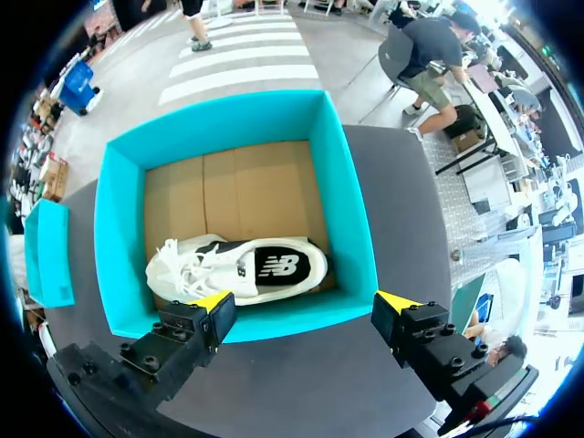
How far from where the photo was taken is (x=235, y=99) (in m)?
0.21

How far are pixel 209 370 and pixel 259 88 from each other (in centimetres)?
173.9

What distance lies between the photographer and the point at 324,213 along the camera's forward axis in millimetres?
340

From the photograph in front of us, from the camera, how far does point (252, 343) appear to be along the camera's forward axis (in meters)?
0.29

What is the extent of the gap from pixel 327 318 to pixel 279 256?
11.9 centimetres

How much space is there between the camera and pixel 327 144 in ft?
0.88

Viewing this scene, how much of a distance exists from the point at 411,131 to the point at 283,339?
0.58m

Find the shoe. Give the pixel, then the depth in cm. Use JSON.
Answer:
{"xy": [242, 269], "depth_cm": 21.3}

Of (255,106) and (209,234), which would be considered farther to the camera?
(209,234)

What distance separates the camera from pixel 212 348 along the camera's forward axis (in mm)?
73

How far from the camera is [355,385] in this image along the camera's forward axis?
30.3 centimetres

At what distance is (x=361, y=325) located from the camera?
32.5 cm

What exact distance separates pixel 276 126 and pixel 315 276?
9.71 inches

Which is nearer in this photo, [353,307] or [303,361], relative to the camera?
[353,307]

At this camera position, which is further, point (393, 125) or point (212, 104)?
point (393, 125)

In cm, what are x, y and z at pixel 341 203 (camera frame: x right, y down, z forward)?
(4.9, -2.9, 25.5)

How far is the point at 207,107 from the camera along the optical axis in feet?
0.67

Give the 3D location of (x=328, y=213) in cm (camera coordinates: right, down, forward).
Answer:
(3.8, -1.8, 31.8)
